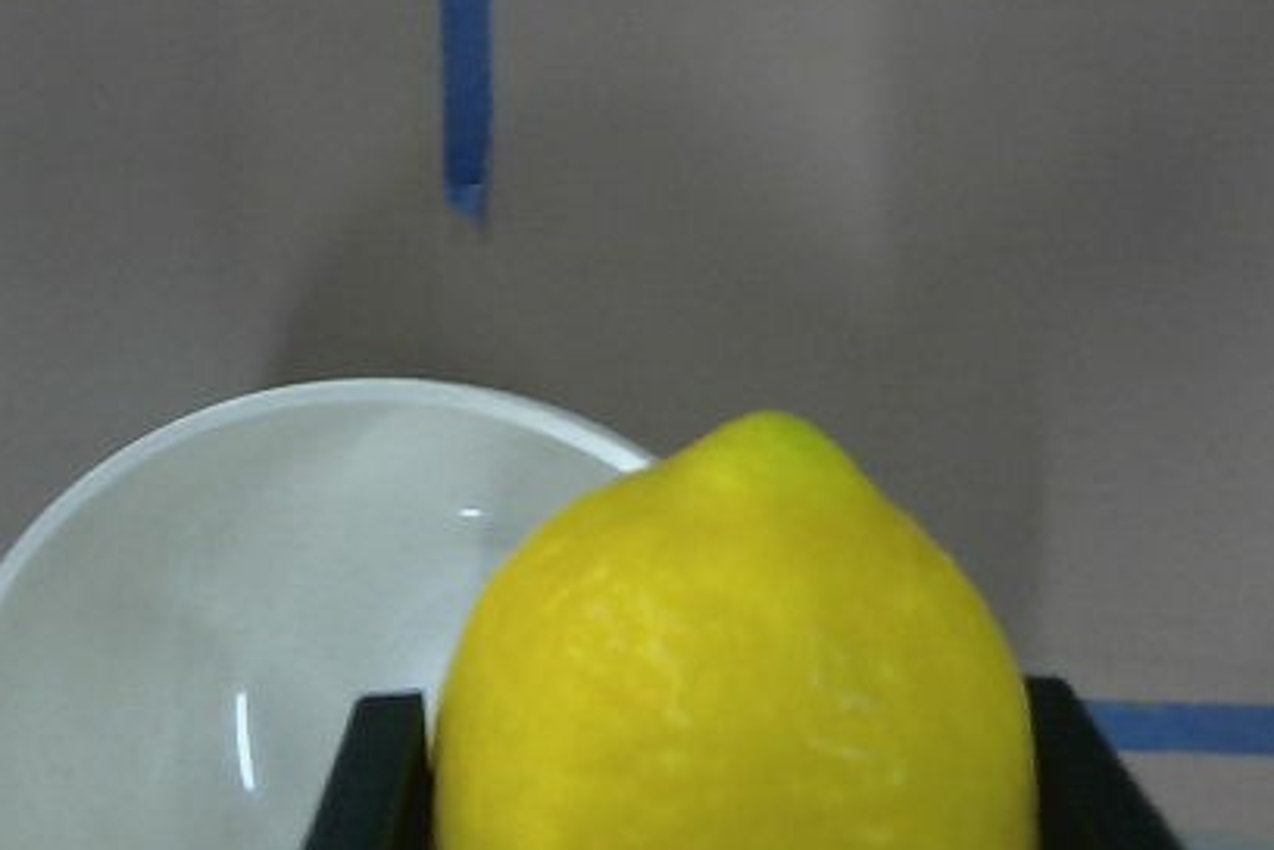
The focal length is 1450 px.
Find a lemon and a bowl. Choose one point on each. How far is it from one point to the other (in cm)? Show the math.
Lemon: pixel (735, 757), depth ≈ 12.6 cm
Bowl: pixel (276, 560), depth ≈ 28.1 cm
Gap in the image plane ≈ 7.6 cm
Depth gap = 28.1 - 12.6 = 15.5 cm
Straight-line distance = sqrt(gap in the image plane^2 + depth gap^2) = sqrt(7.6^2 + 15.5^2) = 17.3 cm
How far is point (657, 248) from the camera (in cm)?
27.9
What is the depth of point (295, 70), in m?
0.28
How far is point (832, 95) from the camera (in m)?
0.27
